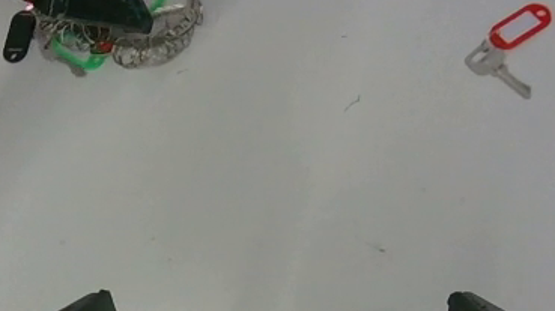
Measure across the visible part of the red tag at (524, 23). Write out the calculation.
Physical span: about 4.7 cm
Opposite edges: (493, 43), (548, 9)
Span in the image = sqrt((548 - 493)^2 + (43 - 9)^2) = 65 px
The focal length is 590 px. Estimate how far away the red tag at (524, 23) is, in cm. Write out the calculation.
Depth = focal length * physical span / span in the image = 590 * 4.7 / 65 = 42.7 cm
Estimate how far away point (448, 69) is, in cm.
41.6
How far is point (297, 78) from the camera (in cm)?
43.4
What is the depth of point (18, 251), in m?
0.428
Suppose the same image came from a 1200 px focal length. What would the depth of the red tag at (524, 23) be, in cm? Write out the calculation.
Depth = focal length * physical span / span in the image = 1200 * 4.7 / 65 = 86.8 cm
